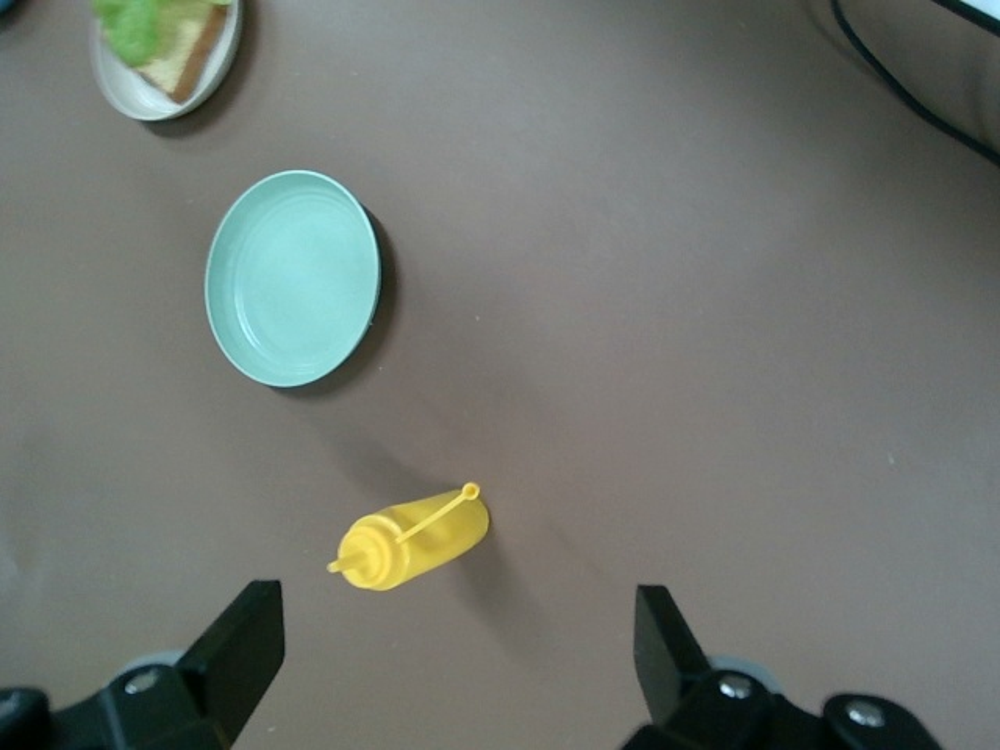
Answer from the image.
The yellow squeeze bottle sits 21.9 centimeters from the gripper's fingertips.
